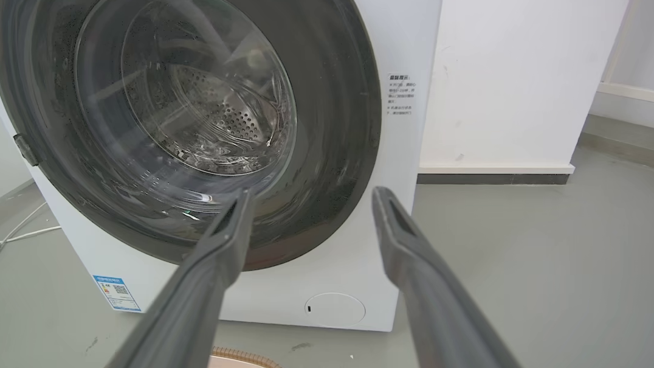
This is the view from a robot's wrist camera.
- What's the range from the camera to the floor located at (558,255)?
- 79.5 centimetres
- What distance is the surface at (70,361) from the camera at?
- 58.3 centimetres
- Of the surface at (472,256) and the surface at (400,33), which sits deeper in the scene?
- the surface at (472,256)
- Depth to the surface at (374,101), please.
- 31.9 centimetres
